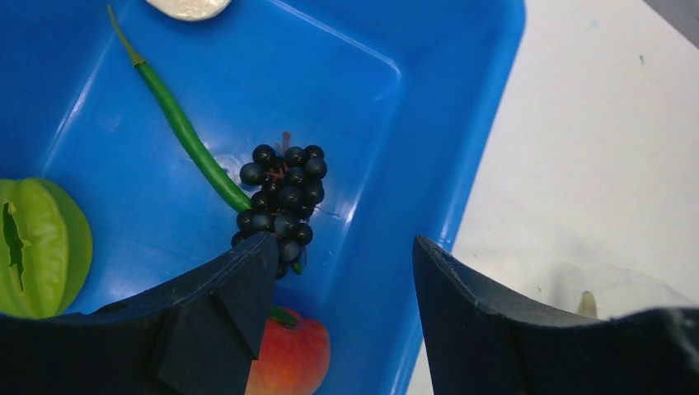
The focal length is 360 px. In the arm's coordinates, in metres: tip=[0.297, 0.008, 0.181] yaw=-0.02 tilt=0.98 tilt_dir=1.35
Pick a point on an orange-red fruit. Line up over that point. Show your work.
Orange-red fruit: pixel (289, 358)
Spot straight below the gripper: (302, 232)
Offset right in the picture ≈ -0.011 m
Offset up in the picture ≈ -0.085 m
Picture right, in the arm's axes = (cos(yaw), sin(yaw)) = (cos(-0.02), sin(-0.02)) = (1.000, -0.020)
Picture up, in the arm's axes = (-sin(yaw), cos(yaw)) = (0.020, 1.000)
Move = offset right × picture right + offset up × picture up = -0.011 × (1.000, -0.020) + (-0.085) × (0.020, 1.000) = (-0.013, -0.085) m
Target = tip + move = (0.297, 0.008) + (-0.013, -0.085) = (0.284, -0.077) m
Length of the move = √((-0.013)² + (-0.085)²) = 0.086 m
Lined up before the move (within 0.02 m)? 0.086 ≥ 0.02, so no
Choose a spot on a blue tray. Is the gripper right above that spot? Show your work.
Blue tray: pixel (487, 123)
Spot straight below the gripper: (302, 232)
Offset right in the picture ≈ 0.109 m
Offset up in the picture ≈ 0.071 m
Picture right, in the arm's axes = (cos(yaw), sin(yaw)) = (cos(-0.02), sin(-0.02)) = (1.000, -0.020)
Picture up, in the arm's axes = (-sin(yaw), cos(yaw)) = (0.020, 1.000)
Move = offset right × picture right + offset up × picture up = 0.109 × (1.000, -0.020) + 0.071 × (0.020, 1.000) = (0.110, 0.069) m
Target = tip + move = (0.297, 0.008) + (0.110, 0.069) = (0.407, 0.077) m
Length of the move = √(0.110² + 0.069²) = 0.130 m
Lined up (within 0.02 m)? 0.130 ≥ 0.02, so no
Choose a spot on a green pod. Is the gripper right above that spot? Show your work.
Green pod: pixel (185, 132)
Spot straight below the gripper: (302, 232)
Offset right in the picture ≈ -0.090 m
Offset up in the picture ≈ 0.078 m
Picture right, in the arm's axes = (cos(yaw), sin(yaw)) = (cos(-0.02), sin(-0.02)) = (1.000, -0.020)
Picture up, in the arm's axes = (-sin(yaw), cos(yaw)) = (0.020, 1.000)
Move = offset right × picture right + offset up × picture up = -0.090 × (1.000, -0.020) + 0.078 × (0.020, 1.000) = (-0.088, 0.080) m
Target = tip + move = (0.297, 0.008) + (-0.088, 0.080) = (0.209, 0.088) m
Length of the move = √((-0.088)² + 0.080²) = 0.119 m
Lined up (within 0.02 m)? 0.119 ≥ 0.02, so no
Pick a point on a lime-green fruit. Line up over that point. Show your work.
Lime-green fruit: pixel (36, 248)
Spot straight below the gripper: (302, 232)
Offset right in the picture ≈ -0.171 m
Offset up in the picture ≈ -0.009 m
Picture right, in the arm's axes = (cos(yaw), sin(yaw)) = (cos(-0.02), sin(-0.02)) = (1.000, -0.020)
Picture up, in the arm's axes = (-sin(yaw), cos(yaw)) = (0.020, 1.000)
Move = offset right × picture right + offset up × picture up = -0.171 × (1.000, -0.020) + (-0.009) × (0.020, 1.000) = (-0.171, -0.006) m
Target = tip + move = (0.297, 0.008) + (-0.171, -0.006) = (0.126, 0.002) m
Length of the move = √((-0.171)² + (-0.006)²) = 0.171 m
Lined up before the move (within 0.02 m)? 0.171 ≥ 0.02, so no
